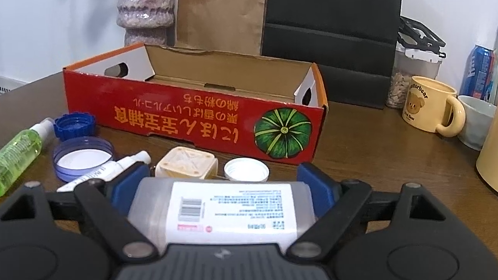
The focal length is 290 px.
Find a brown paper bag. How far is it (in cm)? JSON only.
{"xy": [223, 2], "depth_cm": 57.5}
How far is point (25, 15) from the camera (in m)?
0.84
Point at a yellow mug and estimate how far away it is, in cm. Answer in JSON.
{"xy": [430, 109], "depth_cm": 39.0}
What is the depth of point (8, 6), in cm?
86.3
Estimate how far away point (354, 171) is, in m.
0.29
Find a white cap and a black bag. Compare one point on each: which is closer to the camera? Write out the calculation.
White cap: pixel (246, 169), depth ≈ 25.9 cm
Black bag: pixel (332, 13), depth ≈ 47.8 cm
Compare the depths: 25.9 < 47.8
Closer to the camera: white cap
